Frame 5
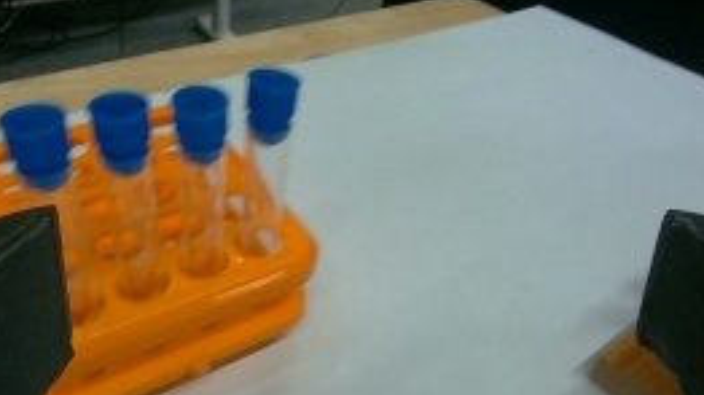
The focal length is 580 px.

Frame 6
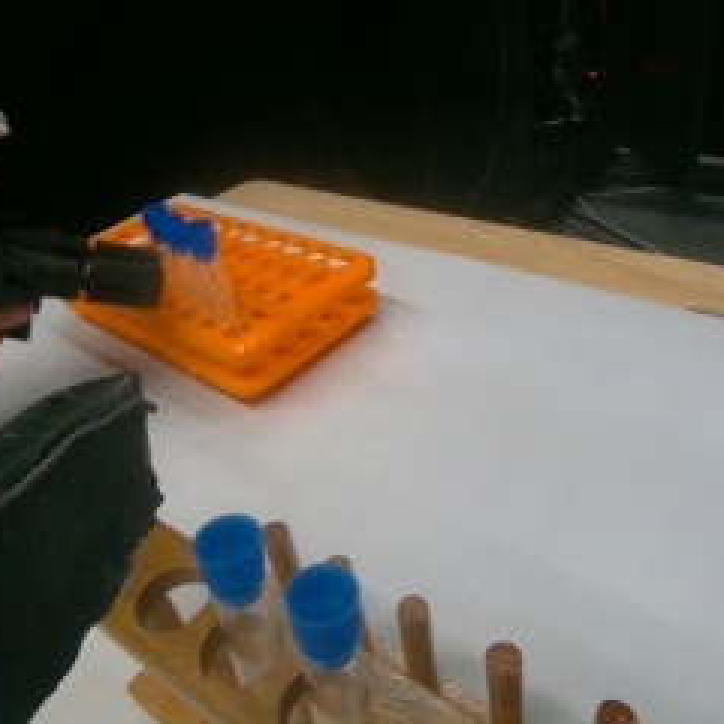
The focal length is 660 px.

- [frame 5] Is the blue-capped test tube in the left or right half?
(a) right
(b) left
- (b)
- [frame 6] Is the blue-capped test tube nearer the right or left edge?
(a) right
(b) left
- (b)
